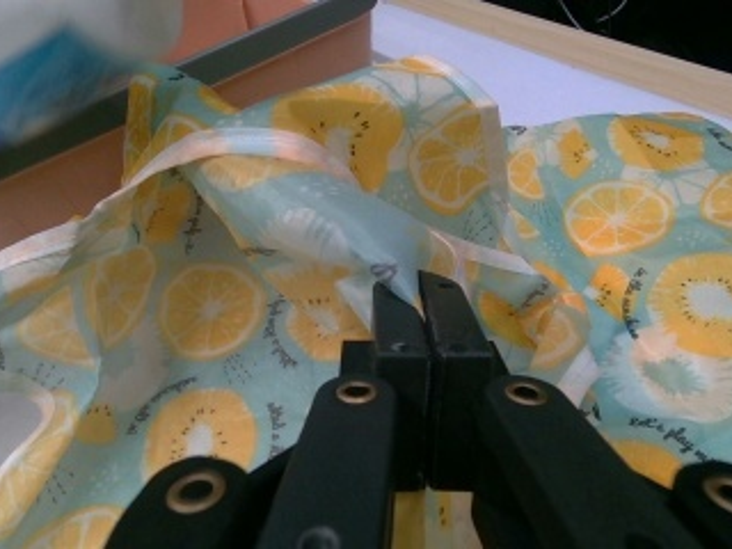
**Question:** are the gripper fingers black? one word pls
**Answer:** Yes

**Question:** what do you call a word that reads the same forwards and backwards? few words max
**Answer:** A palindrome

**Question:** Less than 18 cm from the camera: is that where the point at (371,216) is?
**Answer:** Yep

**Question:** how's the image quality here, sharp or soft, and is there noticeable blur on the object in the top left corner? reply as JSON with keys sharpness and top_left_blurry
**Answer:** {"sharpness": "soft", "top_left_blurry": true}

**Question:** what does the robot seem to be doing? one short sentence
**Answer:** It seems to be gripping or handling a thin fruit-print bag or piece of fabric.

